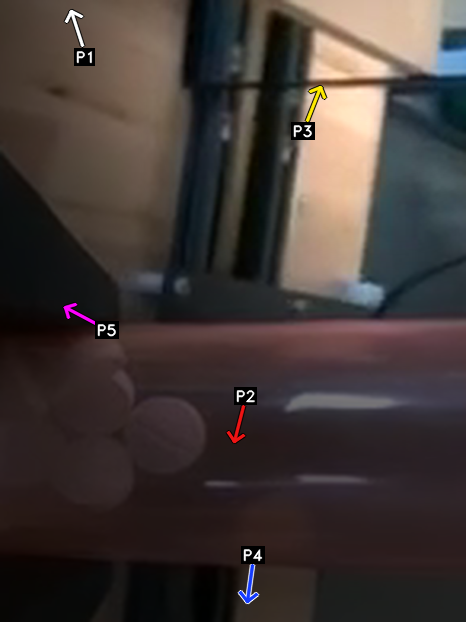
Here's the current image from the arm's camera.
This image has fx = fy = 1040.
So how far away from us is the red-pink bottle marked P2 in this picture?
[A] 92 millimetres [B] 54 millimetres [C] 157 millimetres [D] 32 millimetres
A
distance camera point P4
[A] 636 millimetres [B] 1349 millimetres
A
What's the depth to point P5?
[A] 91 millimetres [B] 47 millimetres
A
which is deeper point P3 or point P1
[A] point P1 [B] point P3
B
